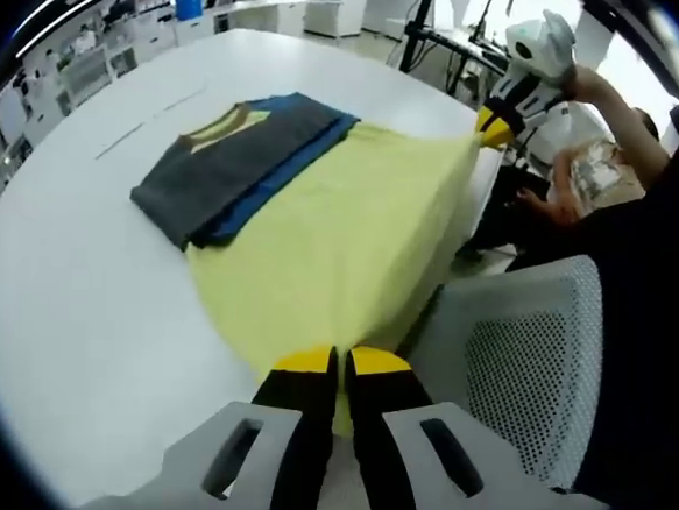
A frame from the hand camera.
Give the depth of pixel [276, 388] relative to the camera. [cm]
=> I'd say 7.7 centimeters.
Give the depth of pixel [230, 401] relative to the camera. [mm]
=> Estimated at 174 millimeters.
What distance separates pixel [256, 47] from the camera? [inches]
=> About 21.2 inches.
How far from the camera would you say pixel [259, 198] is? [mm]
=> About 266 millimeters from the camera.
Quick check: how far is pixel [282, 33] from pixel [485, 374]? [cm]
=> They're about 329.1 centimeters apart.
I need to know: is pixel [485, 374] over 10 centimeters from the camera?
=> Yes.
